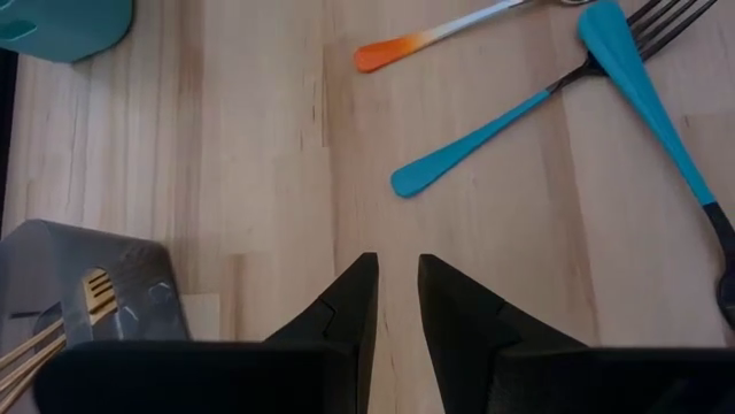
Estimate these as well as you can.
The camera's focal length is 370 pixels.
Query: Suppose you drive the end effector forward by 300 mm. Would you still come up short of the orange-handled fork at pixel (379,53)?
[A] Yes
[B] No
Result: [B] No
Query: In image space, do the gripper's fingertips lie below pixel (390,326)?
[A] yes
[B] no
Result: [B] no
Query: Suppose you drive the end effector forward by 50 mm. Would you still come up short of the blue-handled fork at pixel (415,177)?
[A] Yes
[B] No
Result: [A] Yes
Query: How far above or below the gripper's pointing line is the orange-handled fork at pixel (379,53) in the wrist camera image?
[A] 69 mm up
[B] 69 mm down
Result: [A] 69 mm up
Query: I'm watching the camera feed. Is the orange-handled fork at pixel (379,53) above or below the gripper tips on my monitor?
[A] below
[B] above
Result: [B] above
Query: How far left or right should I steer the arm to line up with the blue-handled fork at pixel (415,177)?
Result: 16 mm right
